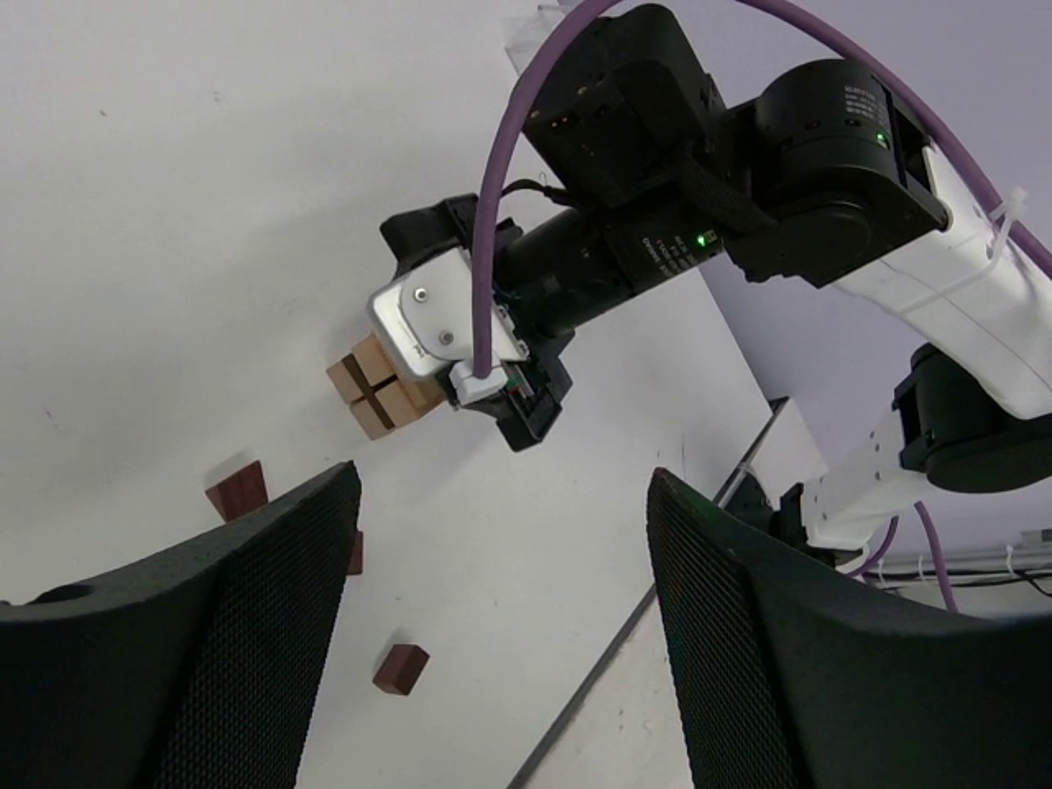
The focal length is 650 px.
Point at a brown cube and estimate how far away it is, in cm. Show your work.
Position in the image: (396, 678)
Endpoints: (388, 693), (414, 644)
Size in the image = sqrt((414 - 388)**2 + (693 - 644)**2) = 55 px
Actual size ~ 3.4 cm
Depth = focal length * actual size / size in the image = 650 * 3.4 / 55 = 40.2 cm
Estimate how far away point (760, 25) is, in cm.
73.4
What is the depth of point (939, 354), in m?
0.427
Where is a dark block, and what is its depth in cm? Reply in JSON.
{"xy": [239, 493], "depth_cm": 39.4}
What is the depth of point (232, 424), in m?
0.418
